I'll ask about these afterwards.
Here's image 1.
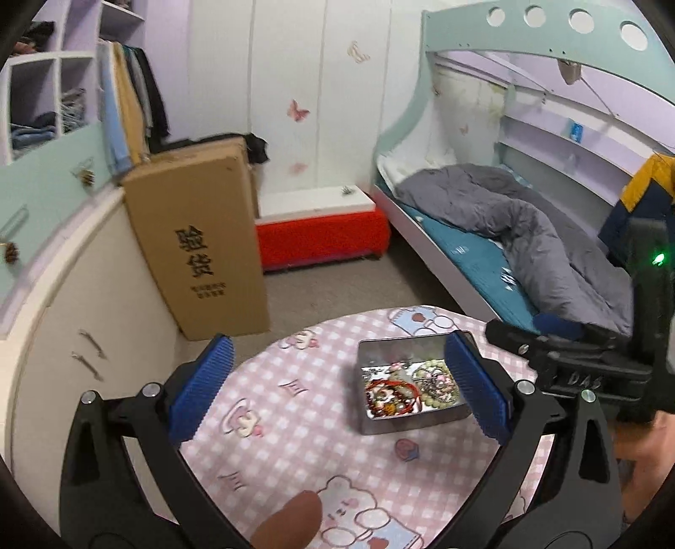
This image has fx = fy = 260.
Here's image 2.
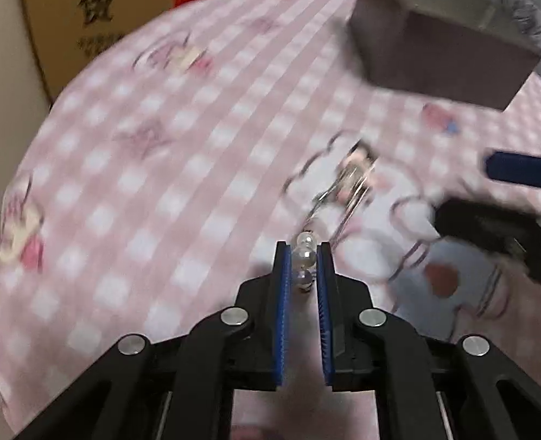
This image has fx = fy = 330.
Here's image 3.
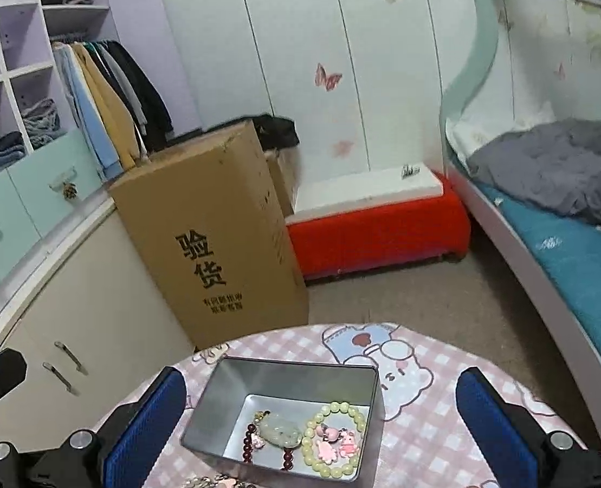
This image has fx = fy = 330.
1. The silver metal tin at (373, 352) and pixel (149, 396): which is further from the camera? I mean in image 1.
the silver metal tin at (373, 352)
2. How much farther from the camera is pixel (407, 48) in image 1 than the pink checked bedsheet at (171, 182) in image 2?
1009 mm
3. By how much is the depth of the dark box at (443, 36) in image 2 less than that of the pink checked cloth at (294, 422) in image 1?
82 mm
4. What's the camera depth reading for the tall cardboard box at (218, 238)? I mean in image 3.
999 mm
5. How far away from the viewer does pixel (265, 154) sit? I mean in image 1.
1247 mm
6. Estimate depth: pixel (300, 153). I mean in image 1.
1435 mm
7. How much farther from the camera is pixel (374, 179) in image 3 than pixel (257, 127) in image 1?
223 mm
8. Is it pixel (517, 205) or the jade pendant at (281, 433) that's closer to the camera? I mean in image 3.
the jade pendant at (281, 433)
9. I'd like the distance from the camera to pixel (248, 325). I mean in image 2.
82 mm
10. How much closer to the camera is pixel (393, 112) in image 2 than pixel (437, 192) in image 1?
1099 mm
